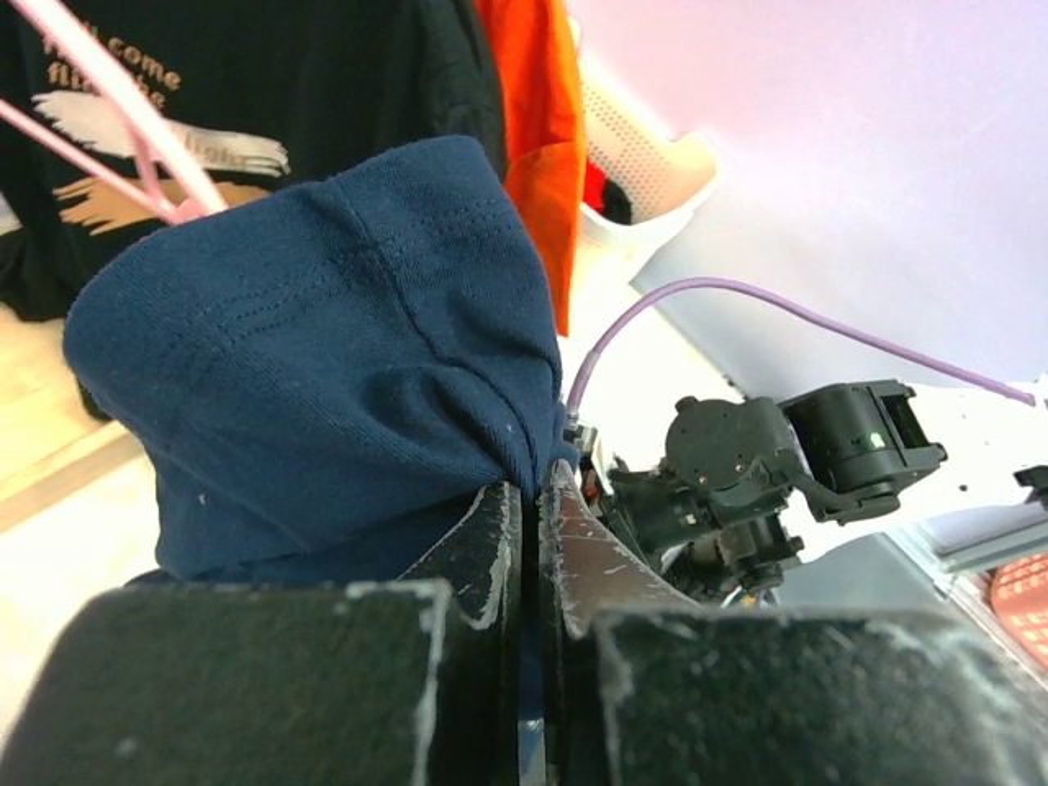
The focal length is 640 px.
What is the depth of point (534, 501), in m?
0.118
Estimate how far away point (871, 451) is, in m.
0.399
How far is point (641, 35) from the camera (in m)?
0.799
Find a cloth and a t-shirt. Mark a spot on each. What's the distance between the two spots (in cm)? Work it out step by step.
Cloth: pixel (325, 356), depth: about 13.0 cm
T-shirt: pixel (282, 90), depth: about 37.4 cm
Difference in the image plane: about 20.1 cm
Depth difference = 37.4 - 13.0 = 24.4 cm
Total distance = sqrt(difference in the image plane^2 + depth difference^2) = sqrt(20.1^2 + 24.4^2) = 31.6 cm
